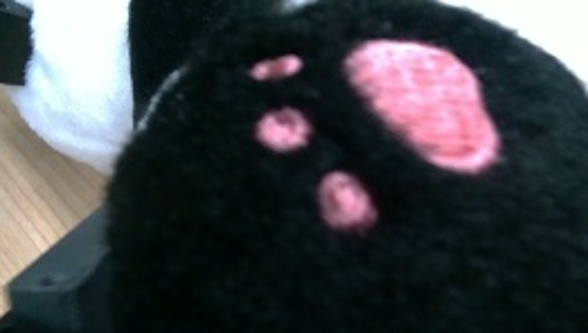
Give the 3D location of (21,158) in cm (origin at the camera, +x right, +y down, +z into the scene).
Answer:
(-11.6, -0.3, 22.1)

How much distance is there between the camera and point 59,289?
0.07m

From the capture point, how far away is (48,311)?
66mm

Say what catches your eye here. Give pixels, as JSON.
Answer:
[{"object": "round black paw", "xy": [381, 246]}]

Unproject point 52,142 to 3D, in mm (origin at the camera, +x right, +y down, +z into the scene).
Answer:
(-74, -7, 158)

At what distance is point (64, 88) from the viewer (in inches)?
5.59

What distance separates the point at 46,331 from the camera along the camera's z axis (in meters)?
0.07

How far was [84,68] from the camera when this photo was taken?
0.445ft

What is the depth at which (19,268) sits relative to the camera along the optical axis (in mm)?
182

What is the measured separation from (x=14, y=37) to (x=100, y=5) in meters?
0.03

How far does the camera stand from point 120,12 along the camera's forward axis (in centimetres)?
12.7

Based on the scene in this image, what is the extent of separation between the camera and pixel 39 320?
2.63 inches
